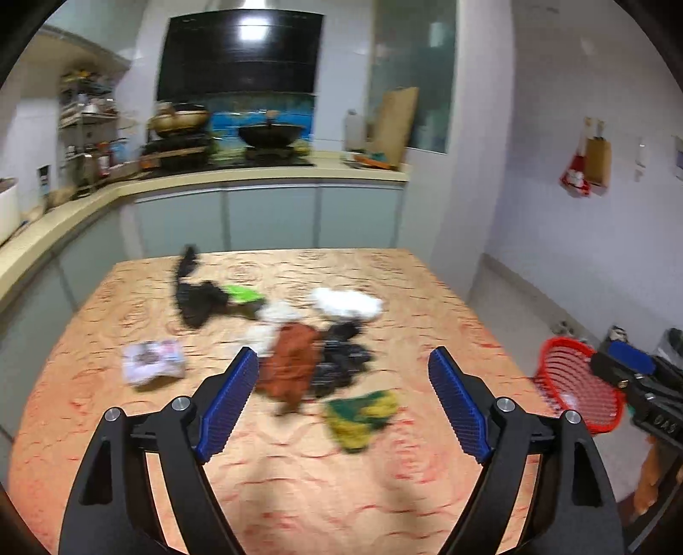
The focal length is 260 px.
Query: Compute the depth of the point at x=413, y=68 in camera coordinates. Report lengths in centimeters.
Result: 84.1 cm from the camera.
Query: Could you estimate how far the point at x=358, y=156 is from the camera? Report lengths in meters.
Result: Roughly 1.074 m from the viewpoint.
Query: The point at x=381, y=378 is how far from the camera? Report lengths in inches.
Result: Roughly 10.4 in.
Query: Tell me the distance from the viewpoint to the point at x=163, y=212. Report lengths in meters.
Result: It's 0.786 m away.
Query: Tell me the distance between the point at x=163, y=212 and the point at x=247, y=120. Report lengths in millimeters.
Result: I get 741 mm.
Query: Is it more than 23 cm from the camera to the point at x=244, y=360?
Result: No
